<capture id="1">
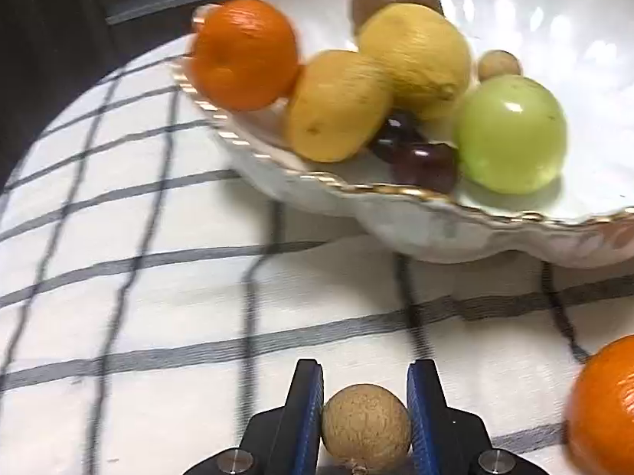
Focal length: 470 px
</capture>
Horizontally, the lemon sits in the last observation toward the right.
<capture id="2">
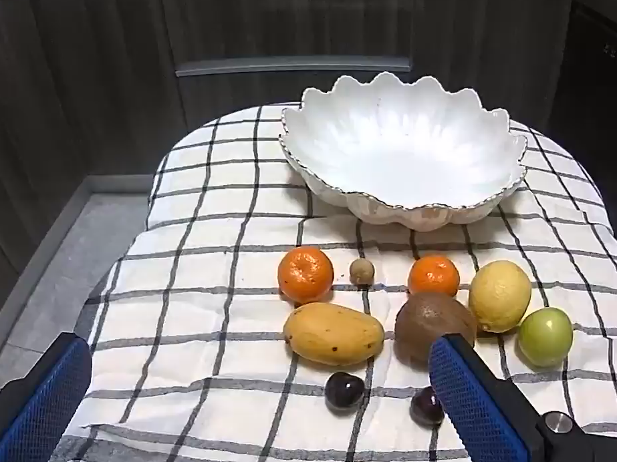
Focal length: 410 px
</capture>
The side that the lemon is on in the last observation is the right.
